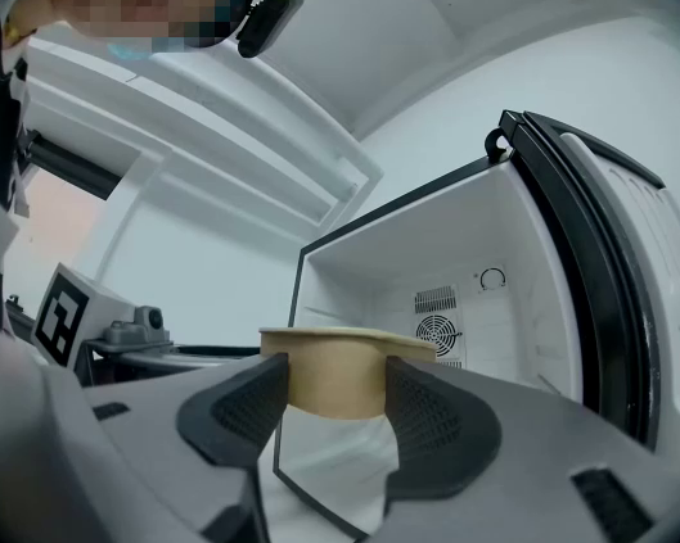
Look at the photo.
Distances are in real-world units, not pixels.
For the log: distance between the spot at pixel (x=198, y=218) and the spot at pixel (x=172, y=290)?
34.5 centimetres
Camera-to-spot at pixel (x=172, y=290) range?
62.5 centimetres
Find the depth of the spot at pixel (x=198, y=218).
75.5 centimetres
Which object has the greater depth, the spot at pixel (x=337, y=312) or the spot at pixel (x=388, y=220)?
the spot at pixel (x=337, y=312)
